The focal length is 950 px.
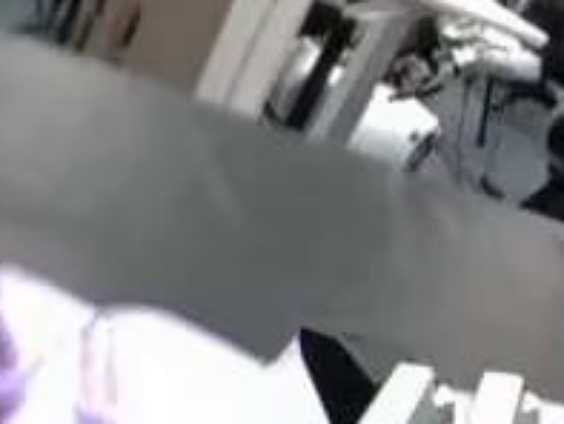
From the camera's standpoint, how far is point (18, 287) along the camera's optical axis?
0.284 metres

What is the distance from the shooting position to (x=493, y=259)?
0.604 meters

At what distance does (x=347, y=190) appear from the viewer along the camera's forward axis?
587mm

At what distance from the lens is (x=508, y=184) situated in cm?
376.9

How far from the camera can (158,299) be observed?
1.256 feet

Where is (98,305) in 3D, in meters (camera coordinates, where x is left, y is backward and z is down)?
(0.070, -0.358, 0.036)

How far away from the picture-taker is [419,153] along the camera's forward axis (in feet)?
10.627

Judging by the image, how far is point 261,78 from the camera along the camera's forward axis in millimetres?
1382

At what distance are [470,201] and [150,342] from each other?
432mm

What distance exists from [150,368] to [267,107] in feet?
9.382

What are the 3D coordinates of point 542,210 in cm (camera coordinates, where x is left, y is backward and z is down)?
(-62.1, -248.0, -1.0)

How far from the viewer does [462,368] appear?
464 mm

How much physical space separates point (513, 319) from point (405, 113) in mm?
2673

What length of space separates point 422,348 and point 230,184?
0.423 ft

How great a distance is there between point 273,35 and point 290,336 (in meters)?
0.987

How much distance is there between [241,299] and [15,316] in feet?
0.526

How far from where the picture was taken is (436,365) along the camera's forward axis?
0.454 m

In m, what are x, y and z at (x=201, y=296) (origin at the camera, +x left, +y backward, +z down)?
(0.035, -0.402, 0.035)
